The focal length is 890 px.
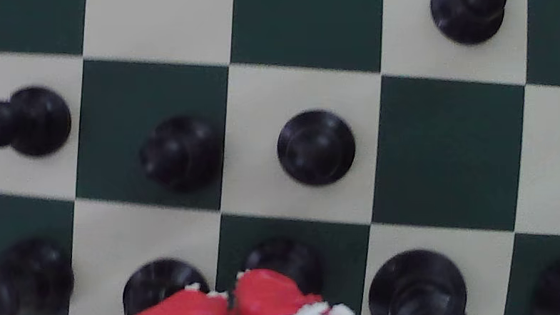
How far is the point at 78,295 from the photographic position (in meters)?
0.21

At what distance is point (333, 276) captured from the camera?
0.692ft

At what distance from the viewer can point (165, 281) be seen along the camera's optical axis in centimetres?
20.8

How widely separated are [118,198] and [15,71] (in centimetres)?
4.1

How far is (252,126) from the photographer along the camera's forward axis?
209 millimetres

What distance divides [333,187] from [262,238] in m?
0.02

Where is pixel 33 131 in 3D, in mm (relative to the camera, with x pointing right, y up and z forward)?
(-57, 6, 201)

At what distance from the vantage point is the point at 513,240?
208mm

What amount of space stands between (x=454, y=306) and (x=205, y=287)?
0.213 ft

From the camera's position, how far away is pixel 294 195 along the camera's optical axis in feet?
0.69

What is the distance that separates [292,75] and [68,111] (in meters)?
0.06

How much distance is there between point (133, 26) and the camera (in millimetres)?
209

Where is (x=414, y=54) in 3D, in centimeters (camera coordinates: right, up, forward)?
(3.2, 2.4, 20.6)

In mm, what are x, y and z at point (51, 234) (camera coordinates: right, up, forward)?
(-56, -19, 213)

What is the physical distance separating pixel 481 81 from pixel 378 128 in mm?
28

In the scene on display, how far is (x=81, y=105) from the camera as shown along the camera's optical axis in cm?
21.1

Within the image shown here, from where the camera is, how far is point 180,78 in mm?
209
